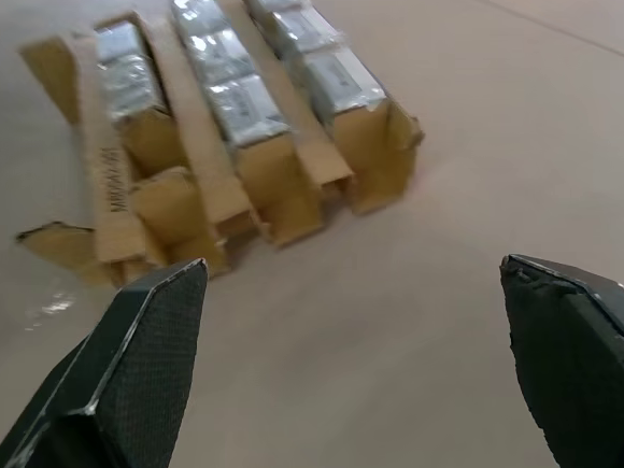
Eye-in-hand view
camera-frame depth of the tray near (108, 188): Approximately 186 mm
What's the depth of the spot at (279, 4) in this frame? Approximately 243 mm
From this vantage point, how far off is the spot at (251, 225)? Approximately 190 mm
